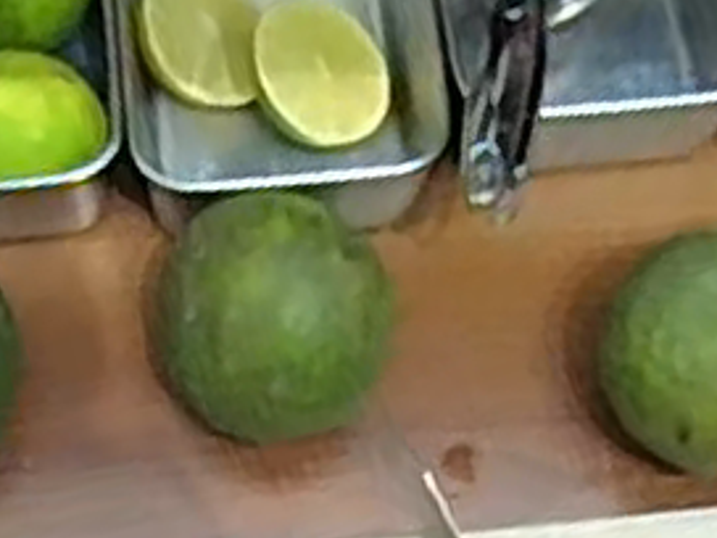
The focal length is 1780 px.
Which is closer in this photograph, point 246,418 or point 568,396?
point 246,418

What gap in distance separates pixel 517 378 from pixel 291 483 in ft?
0.280

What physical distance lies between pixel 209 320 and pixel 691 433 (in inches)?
5.96

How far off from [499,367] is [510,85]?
98mm

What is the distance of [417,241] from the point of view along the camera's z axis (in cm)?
62.1

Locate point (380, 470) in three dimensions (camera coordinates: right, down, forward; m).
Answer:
(0.007, 0.067, 0.593)

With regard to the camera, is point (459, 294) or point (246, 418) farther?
point (459, 294)

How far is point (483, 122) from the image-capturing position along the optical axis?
1.856 feet

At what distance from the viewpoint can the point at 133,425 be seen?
23.33 inches

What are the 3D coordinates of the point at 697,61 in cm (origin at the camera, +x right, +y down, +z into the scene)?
(12.3, -7.6, 66.0)

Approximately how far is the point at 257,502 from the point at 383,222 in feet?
0.356

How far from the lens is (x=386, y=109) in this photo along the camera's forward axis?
63.3cm

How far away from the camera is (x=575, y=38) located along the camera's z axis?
670 mm

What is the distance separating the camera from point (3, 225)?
1.970ft

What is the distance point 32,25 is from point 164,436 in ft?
0.492

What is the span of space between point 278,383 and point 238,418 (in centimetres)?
2.1

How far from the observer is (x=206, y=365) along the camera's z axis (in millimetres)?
546

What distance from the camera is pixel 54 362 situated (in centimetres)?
59.5

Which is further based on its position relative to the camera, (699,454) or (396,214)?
(396,214)

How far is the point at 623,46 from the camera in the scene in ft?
2.184

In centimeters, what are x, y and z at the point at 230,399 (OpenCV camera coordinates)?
(-4.0, 4.0, 54.7)
